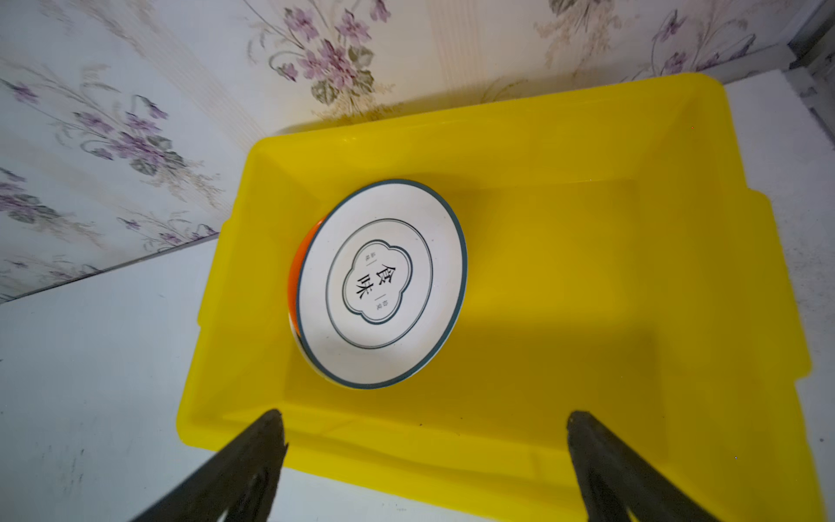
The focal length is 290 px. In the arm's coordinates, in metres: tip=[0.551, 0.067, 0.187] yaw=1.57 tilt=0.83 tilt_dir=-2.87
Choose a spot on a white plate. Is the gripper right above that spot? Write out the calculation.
White plate: at (384, 284)
Going straight down, the gripper lands at: (477, 386)
Gap right in the picture ≈ -0.077 m
Gap up in the picture ≈ 0.084 m
Picture right, in the arm's axes = (cos(yaw), sin(yaw)) = (cos(1.57), sin(1.57)) = (0.001, 1.000)
Picture up, in the arm's axes = (-sin(yaw), cos(yaw)) = (-1.000, 0.001)
Move = gap right * picture right + gap up * picture up = -0.077 * (0.001, 1.000) + 0.084 * (-1.000, 0.001) = (-0.084, -0.077) m
New position = tip + move = (0.551, 0.067) + (-0.084, -0.077) = (0.467, -0.010) m
Distance to move = sqrt((-0.084)^2 + (-0.077)^2) = 0.114 m
Lined up (within 0.02 m)? 0.114 >= 0.02, so no
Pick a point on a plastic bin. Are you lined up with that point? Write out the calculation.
Plastic bin: at (542, 154)
Going straight down, the gripper lands at: (477, 386)
Gap right in the picture ≈ 0.071 m
Gap up in the picture ≈ 0.173 m
Picture right, in the arm's axes = (cos(yaw), sin(yaw)) = (cos(1.57), sin(1.57)) = (0.001, 1.000)
Picture up, in the arm's axes = (-sin(yaw), cos(yaw)) = (-1.000, 0.001)
Move = gap right * picture right + gap up * picture up = 0.071 * (0.001, 1.000) + 0.173 * (-1.000, 0.001) = (-0.173, 0.071) m
New position = tip + move = (0.551, 0.067) + (-0.173, 0.071) = (0.378, 0.138) m
Distance to move = sqrt((-0.173)^2 + 0.071^2) = 0.187 m
Lined up (within 0.02 m)? 0.187 >= 0.02, so no
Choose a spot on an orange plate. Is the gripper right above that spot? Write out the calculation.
Orange plate: at (294, 279)
Going straight down, the gripper lands at: (477, 386)
Gap right in the picture ≈ -0.180 m
Gap up in the picture ≈ 0.096 m
Picture right, in the arm's axes = (cos(yaw), sin(yaw)) = (cos(1.57), sin(1.57)) = (0.001, 1.000)
Picture up, in the arm's axes = (-sin(yaw), cos(yaw)) = (-1.000, 0.001)
Move = gap right * picture right + gap up * picture up = -0.180 * (0.001, 1.000) + 0.096 * (-1.000, 0.001) = (-0.096, -0.180) m
New position = tip + move = (0.551, 0.067) + (-0.096, -0.180) = (0.455, -0.113) m
Distance to move = sqrt((-0.096)^2 + (-0.180)^2) = 0.204 m
Lined up (within 0.02 m)? 0.204 >= 0.02, so no
